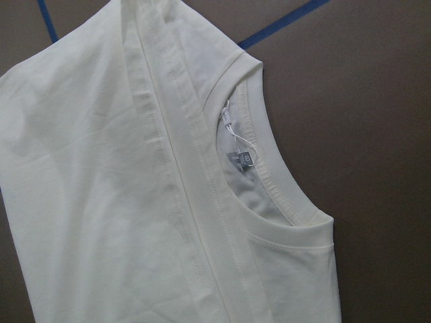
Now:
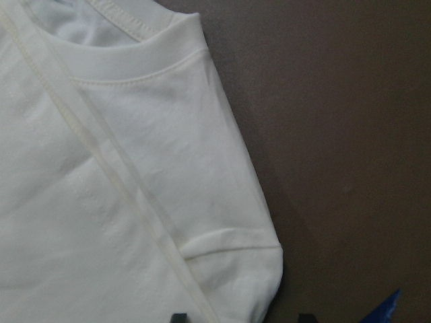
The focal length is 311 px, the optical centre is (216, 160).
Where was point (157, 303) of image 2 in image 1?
out of view
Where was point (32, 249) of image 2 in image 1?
out of view
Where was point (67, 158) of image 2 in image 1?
[234, 277]
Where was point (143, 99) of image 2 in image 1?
[285, 259]
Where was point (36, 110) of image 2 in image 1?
[222, 243]
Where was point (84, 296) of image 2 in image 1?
out of view
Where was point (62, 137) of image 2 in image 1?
[234, 264]
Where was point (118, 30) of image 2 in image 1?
[280, 212]
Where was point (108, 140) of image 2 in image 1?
[259, 276]
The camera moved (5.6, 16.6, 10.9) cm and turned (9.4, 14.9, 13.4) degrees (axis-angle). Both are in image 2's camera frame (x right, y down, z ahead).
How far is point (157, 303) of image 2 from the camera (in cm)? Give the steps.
Same point in image 1: out of view, so can't triangulate
Estimated depth ≈ 15.7 cm
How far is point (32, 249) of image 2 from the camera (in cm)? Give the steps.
Same point in image 1: out of view, so can't triangulate
Estimated depth ≈ 16.7 cm
